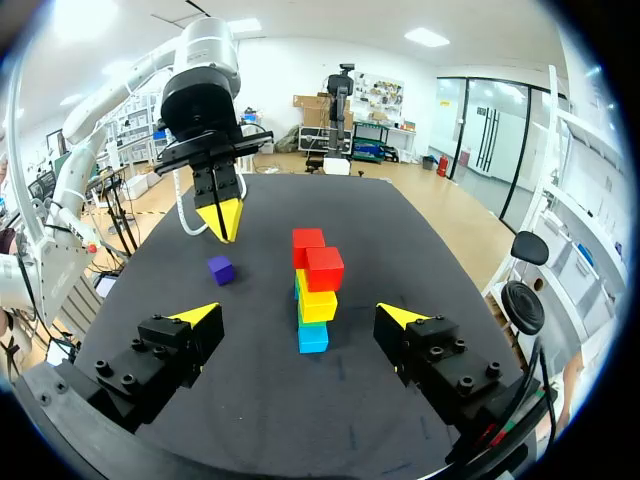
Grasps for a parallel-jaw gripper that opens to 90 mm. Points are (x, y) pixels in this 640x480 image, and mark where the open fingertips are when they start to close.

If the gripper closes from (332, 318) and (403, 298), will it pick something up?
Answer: No

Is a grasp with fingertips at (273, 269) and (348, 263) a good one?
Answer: Yes

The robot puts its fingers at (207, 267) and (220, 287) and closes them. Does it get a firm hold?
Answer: Yes

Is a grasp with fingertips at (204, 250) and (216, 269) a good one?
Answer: No

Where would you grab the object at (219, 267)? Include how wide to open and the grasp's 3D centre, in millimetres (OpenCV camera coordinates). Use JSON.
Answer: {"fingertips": [[206, 280], [236, 267]], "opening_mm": 54, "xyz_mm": [-132, 63, 307]}

